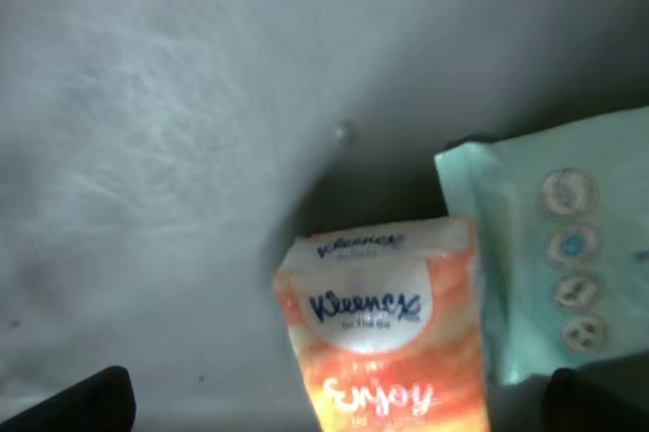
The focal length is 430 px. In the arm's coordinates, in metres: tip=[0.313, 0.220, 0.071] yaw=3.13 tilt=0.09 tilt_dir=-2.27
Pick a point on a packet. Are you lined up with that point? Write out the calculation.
Packet: pixel (377, 283)
Spot straight below the gripper: (325, 330)
Gap right in the picture: about 0.013 m
Gap up in the picture: about 0.014 m
Picture right, in the arm's axes = (cos(yaw), sin(yaw)) = (cos(3.13), sin(3.13)) = (-1.000, 0.012)
Picture up, in the arm's axes = (-sin(yaw), cos(yaw)) = (-0.012, -1.000)
Move = gap right * picture right + gap up * picture up = 0.013 * (-1.000, 0.012) + 0.014 * (-0.012, -1.000) = (-0.013, -0.014) m
Goal = tip + move = (0.313, 0.220) + (-0.013, -0.014) = (0.300, 0.206) m
Length of the move = sqrt((-0.013)^2 + (-0.014)^2) = 0.019 m
Lined up (within 0.02 m)? 0.019 < 0.02, so yes
